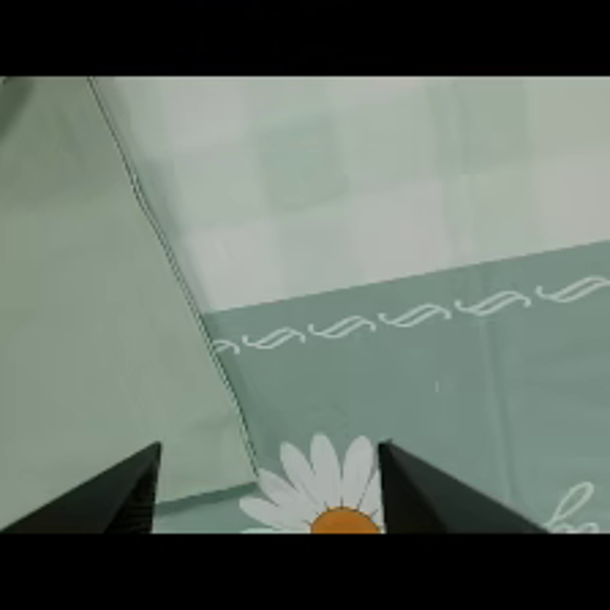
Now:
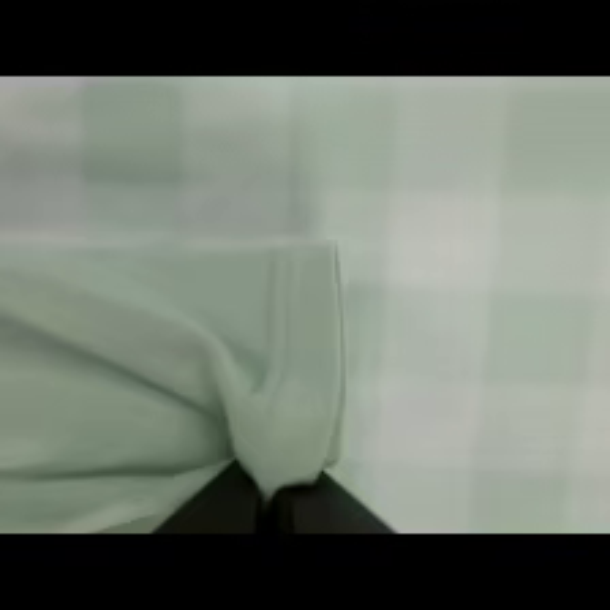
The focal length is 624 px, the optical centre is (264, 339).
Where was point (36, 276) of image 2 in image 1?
out of view
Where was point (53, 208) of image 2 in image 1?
out of view
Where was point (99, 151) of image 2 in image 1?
out of view
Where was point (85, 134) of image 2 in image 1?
out of view
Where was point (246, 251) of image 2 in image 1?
out of view
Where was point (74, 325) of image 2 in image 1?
out of view
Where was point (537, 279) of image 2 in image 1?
out of view
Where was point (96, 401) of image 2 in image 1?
out of view
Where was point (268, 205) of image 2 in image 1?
out of view
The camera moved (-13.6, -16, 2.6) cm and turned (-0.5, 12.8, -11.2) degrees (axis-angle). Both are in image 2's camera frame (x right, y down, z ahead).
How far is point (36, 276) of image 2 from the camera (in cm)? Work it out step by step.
Same point in image 1: out of view, so can't triangulate
Depth ≈ 23.5 cm
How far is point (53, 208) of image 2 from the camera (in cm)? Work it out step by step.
Same point in image 1: out of view, so can't triangulate
Depth ≈ 24.4 cm
